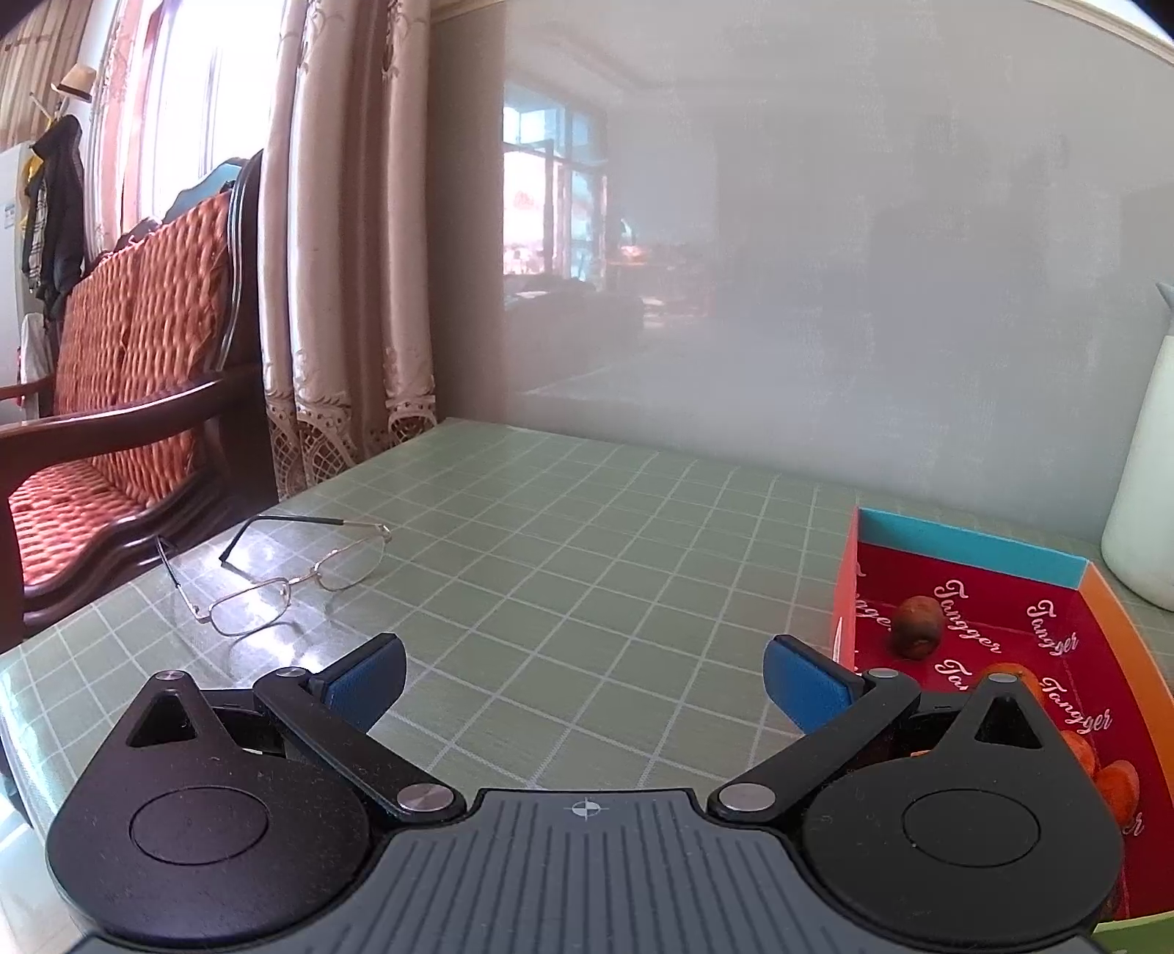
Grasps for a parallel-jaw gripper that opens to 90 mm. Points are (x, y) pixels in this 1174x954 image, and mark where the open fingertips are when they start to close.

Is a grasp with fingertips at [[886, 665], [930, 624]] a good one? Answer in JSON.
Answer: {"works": true}

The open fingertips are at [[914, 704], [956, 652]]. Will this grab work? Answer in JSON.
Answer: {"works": false, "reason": "slips"}

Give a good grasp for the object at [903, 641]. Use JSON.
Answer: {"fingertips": [[884, 611], [928, 682]]}

